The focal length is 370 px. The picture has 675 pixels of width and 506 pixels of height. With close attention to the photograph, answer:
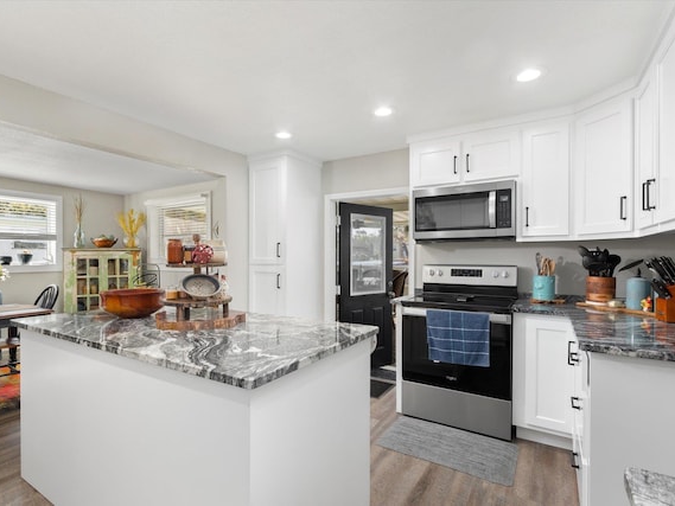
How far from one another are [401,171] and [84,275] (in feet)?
15.5

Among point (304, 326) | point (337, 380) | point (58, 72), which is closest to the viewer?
point (337, 380)

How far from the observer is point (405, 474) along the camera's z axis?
220 centimetres

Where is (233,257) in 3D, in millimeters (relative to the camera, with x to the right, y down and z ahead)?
(-1057, 48, 3686)

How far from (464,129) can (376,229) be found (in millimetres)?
1665

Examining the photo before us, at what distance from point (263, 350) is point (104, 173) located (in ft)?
15.0

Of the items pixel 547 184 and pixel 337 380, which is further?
pixel 547 184

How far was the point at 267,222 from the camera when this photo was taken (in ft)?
12.3

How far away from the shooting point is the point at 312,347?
4.47ft

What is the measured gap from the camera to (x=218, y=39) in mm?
1808

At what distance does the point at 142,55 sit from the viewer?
1.93m

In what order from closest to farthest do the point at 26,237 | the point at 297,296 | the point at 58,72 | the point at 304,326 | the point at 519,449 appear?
1. the point at 304,326
2. the point at 58,72
3. the point at 519,449
4. the point at 297,296
5. the point at 26,237

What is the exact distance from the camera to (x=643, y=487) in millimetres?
536

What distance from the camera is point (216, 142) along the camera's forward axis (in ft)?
11.2

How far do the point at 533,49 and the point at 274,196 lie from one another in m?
2.45

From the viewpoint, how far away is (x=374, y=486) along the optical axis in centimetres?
208

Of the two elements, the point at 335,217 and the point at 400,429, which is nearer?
the point at 400,429

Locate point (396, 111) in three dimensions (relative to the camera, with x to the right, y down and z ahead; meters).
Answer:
(0.44, -1.05, 2.74)

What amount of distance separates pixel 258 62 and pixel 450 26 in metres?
1.01

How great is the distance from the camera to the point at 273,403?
3.81 feet

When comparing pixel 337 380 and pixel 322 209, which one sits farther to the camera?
pixel 322 209

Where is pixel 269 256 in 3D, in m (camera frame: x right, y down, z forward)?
(-0.69, 0.04, 3.71)

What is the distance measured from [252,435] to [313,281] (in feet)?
9.60
